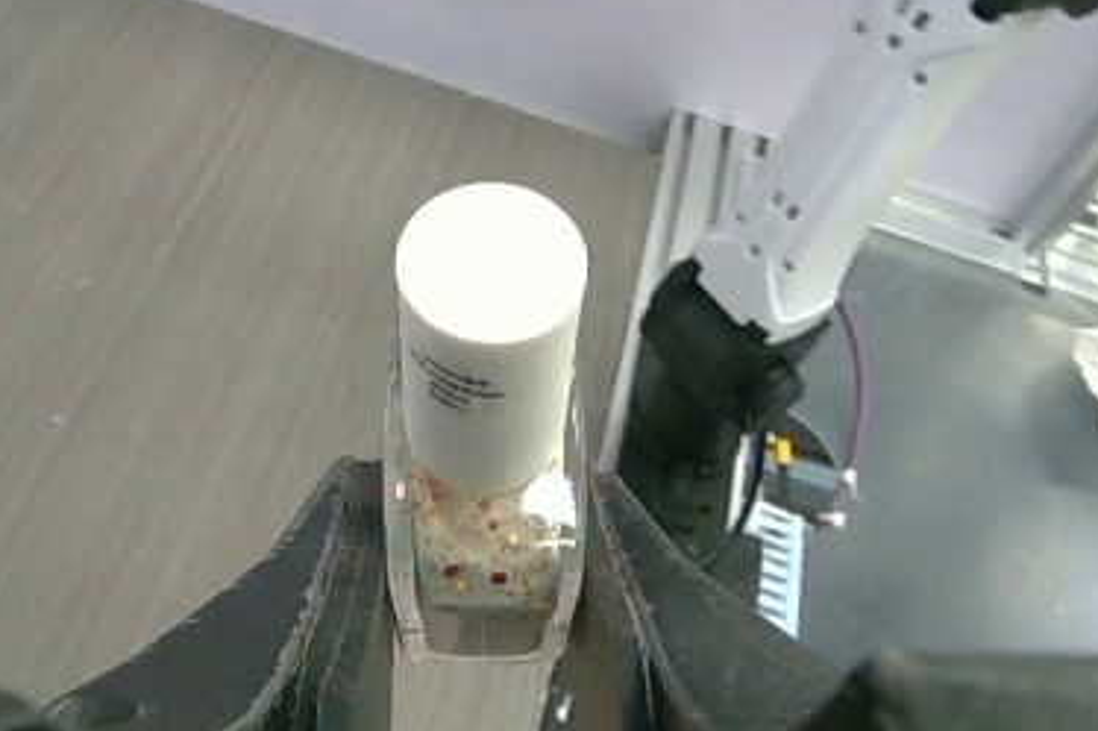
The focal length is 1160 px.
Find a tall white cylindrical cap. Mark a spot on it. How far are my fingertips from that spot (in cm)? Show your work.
Where the fingertips would meet: pixel (481, 485), depth ≈ 14.9 cm
Tall white cylindrical cap: pixel (488, 256), depth ≈ 9.4 cm
Ahead = object depth - fingertip depth = 9.4 - 14.9 = -5.5 cm
Right of the fingertips ≈ 0.2 cm
Down from the fingertips ≈ -2.5 cm
Total distance = √(ahead² + right² + down²) = √((-5.5)² + 0.2² + (-2.5)²) = 6.0 cm
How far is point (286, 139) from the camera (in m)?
0.785
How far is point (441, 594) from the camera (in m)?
0.120
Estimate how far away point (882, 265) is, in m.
0.845
